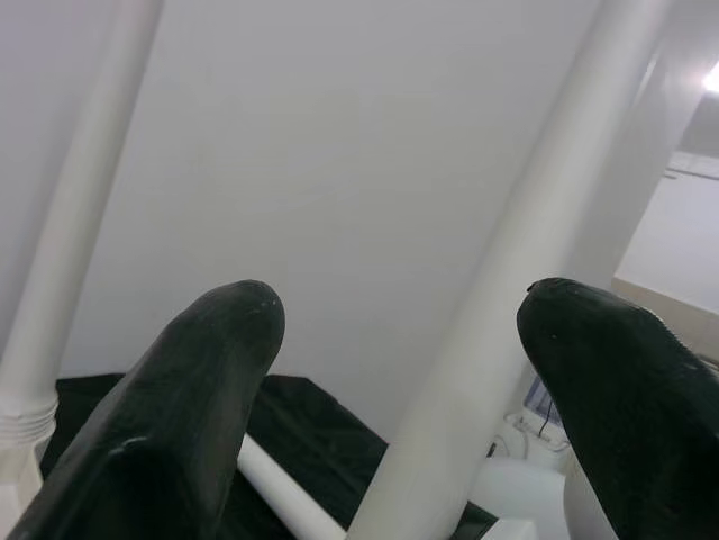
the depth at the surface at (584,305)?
About 8.0 cm.
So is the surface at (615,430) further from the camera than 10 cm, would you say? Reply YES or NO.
NO.
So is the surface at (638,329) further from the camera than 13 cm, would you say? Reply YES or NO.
NO.
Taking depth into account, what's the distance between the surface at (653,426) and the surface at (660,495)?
About 0.9 cm.
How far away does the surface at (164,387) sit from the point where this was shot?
About 6.1 cm.
